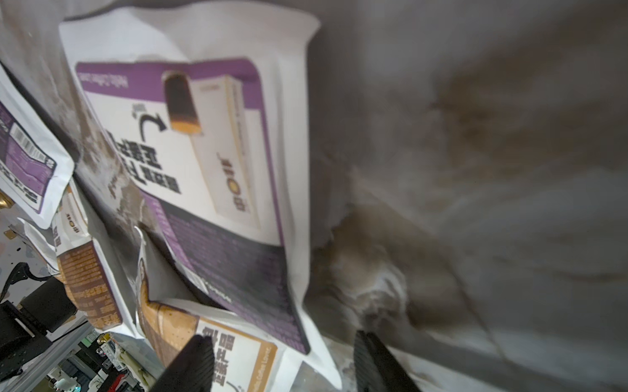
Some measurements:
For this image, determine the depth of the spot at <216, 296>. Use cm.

approx. 12.1 cm

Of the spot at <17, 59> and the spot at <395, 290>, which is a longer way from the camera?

the spot at <17, 59>

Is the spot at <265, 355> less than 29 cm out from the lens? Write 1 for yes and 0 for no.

1

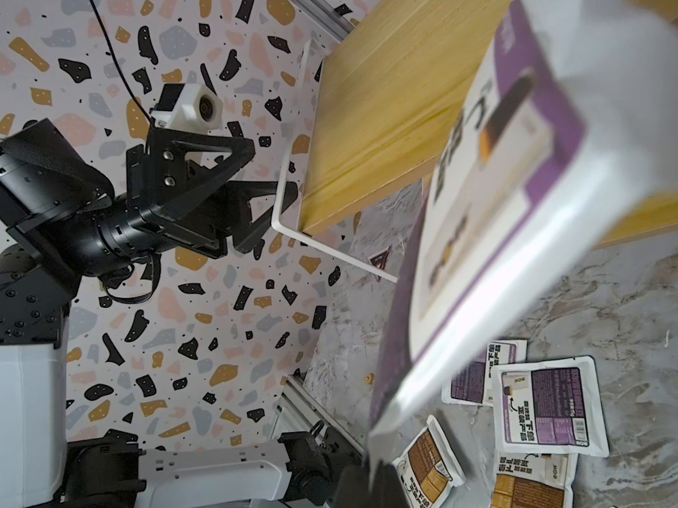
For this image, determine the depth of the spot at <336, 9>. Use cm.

approx. 82.6 cm

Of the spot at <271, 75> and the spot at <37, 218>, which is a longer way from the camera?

the spot at <271, 75>

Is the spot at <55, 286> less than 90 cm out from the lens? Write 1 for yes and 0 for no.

1

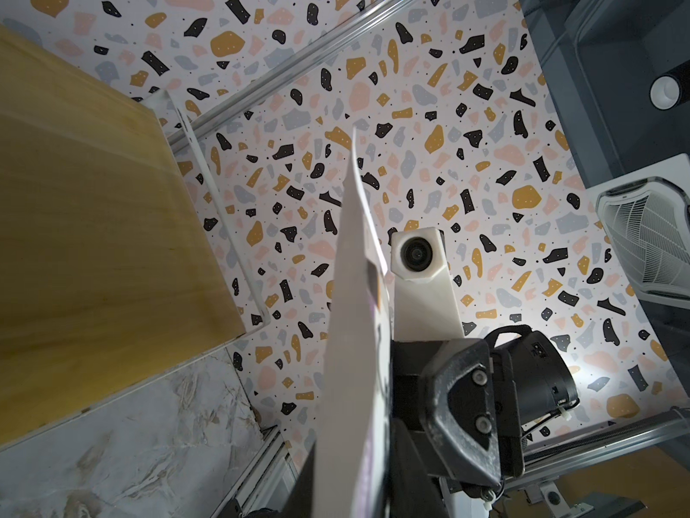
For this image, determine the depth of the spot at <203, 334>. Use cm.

approx. 21.1 cm

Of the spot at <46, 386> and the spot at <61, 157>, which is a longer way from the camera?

the spot at <61, 157>

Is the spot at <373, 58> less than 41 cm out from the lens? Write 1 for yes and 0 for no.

0

